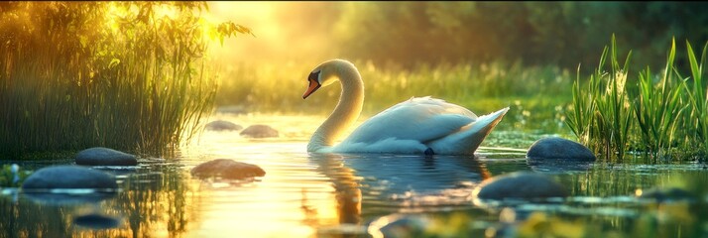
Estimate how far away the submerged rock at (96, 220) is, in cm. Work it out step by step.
Endpoints: (72, 221), (119, 221)
Physical span ≈ 31.5 cm
Span in the image = 119 - 72 = 47 px
Focal length ≈ 1240 px
Depth = focal length * physical span / span in the image = 1240 * 31.5 / 47 = 831.1 cm
